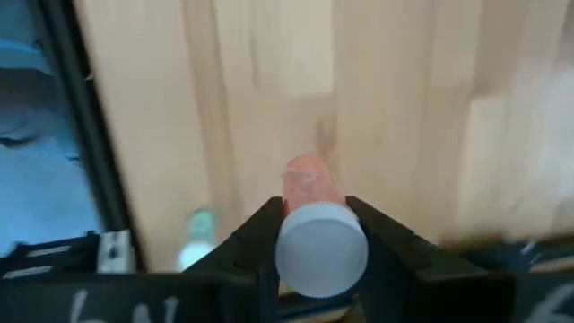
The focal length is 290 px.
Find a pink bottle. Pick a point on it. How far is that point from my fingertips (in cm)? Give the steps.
Where the fingertips would meet: at (313, 207), depth ~ 10.9 cm
Pink bottle: at (321, 249), depth ~ 7.8 cm
Ahead = object depth - fingertip depth = 7.8 - 10.9 = -3.1 cm
Right of the fingertips ~ -0.1 cm
Down from the fingertips ~ 0.6 cm
Total distance = sqrt(ahead**2 + right**2 + down**2) = sqrt((-3.1)**2 + (-0.1)**2 + 0.6**2) = 3.2 cm
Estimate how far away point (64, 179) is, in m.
0.981
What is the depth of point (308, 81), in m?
0.251
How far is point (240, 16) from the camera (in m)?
0.226
